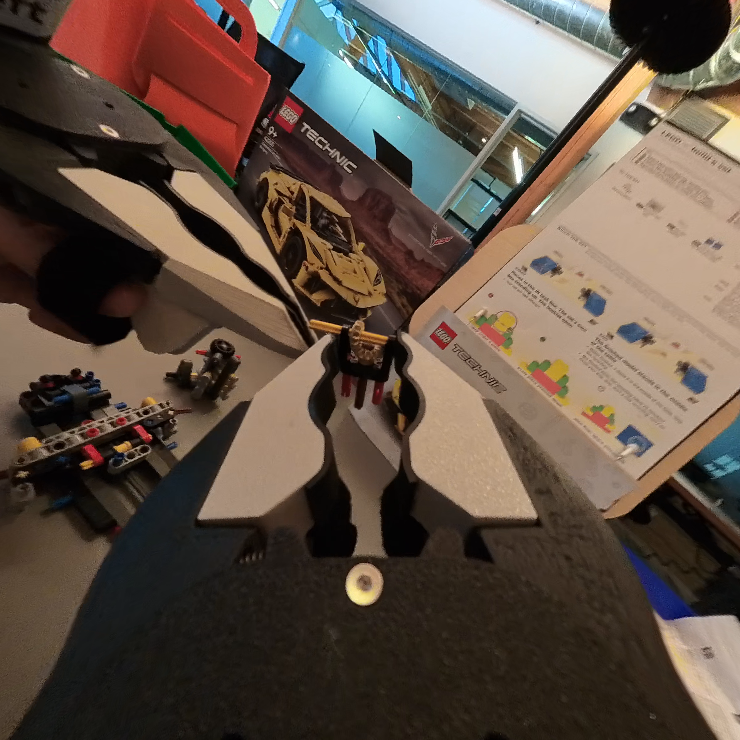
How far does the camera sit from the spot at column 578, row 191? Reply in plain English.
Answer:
Roughly 10.3 feet.
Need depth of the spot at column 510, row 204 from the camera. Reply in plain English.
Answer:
It's roughly 4.5 feet from the lens.
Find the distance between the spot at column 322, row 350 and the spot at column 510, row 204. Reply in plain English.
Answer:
~5.1 feet
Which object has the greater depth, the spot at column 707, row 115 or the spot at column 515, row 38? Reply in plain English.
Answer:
The spot at column 515, row 38 is further.
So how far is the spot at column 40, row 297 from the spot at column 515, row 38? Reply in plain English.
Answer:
That's roughly 15.6 feet.
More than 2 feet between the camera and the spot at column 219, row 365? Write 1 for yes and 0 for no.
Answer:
0
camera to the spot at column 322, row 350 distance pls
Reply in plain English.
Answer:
Roughly 0.4 feet from the viewpoint.
